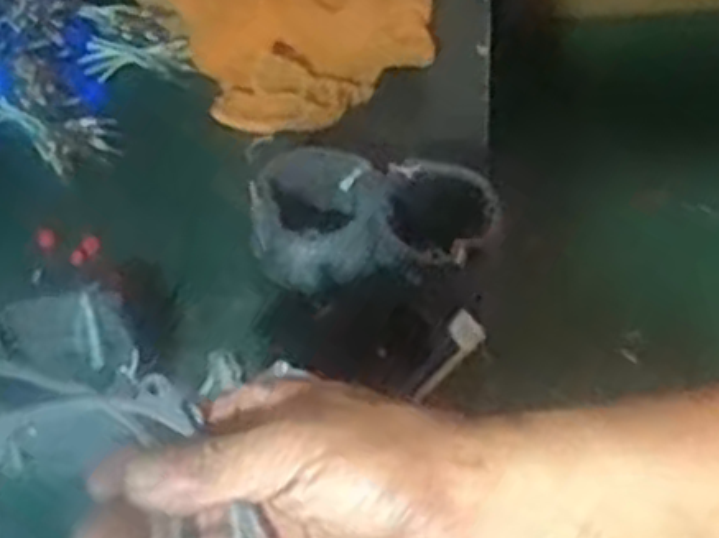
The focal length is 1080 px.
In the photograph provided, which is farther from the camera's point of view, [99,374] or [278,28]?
[278,28]

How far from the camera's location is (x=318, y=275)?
88.8 centimetres

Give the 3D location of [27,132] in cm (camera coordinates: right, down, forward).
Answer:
(-30.5, -12.5, 97.2)

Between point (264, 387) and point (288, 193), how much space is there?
0.530m

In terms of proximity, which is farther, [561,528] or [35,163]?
[35,163]

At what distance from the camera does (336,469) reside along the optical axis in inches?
14.26

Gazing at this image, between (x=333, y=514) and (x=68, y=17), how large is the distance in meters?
0.793

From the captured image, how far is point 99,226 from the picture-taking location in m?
0.944

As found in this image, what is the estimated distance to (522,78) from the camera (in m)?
1.979

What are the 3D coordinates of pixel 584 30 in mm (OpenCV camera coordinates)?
(411, -437, 1981)

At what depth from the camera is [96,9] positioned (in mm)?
1048

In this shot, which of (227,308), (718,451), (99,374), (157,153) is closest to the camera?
(718,451)

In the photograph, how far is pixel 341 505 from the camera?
0.362 metres

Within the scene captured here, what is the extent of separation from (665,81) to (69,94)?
4.250 ft

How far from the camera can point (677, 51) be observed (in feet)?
6.531

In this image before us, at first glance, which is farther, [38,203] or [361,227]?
[38,203]

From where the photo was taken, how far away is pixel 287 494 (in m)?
0.368

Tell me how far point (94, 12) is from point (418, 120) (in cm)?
34.9

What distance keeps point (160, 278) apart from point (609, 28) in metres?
1.319

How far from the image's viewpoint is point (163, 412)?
1.310 feet

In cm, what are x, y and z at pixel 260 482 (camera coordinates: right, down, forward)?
(-3.4, 7.2, 37.1)

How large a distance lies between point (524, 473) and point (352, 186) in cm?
55.9

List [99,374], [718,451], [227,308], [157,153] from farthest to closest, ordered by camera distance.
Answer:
1. [157,153]
2. [227,308]
3. [99,374]
4. [718,451]
